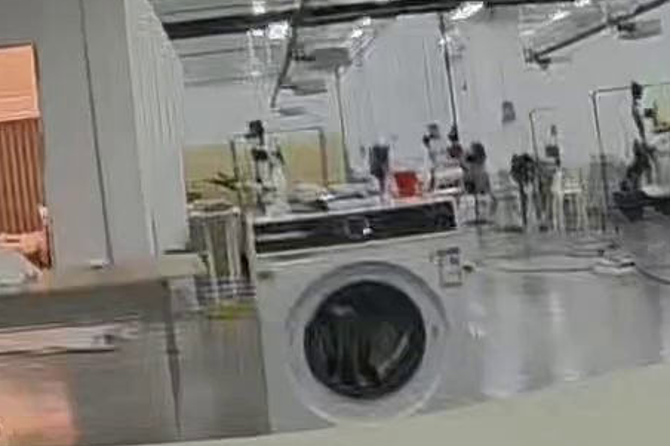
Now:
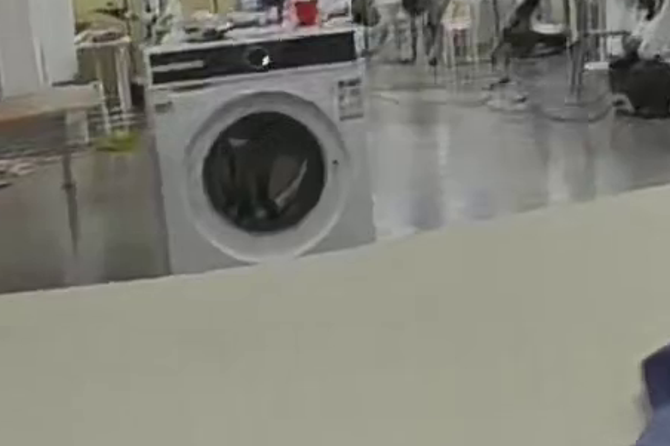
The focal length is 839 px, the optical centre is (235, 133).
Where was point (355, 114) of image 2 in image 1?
[455, 283]
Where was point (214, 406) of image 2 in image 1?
out of view
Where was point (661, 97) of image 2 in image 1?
out of view
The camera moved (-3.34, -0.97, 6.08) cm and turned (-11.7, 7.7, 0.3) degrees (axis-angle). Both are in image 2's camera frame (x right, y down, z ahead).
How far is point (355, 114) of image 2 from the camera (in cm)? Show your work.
Same point in image 1: (455, 283)
Lens distortion: too large to triangulate
Estimated depth ≈ 236.3 cm
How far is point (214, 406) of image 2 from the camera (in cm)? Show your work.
Same point in image 1: out of view, so can't triangulate
Estimated depth ≈ 80.3 cm
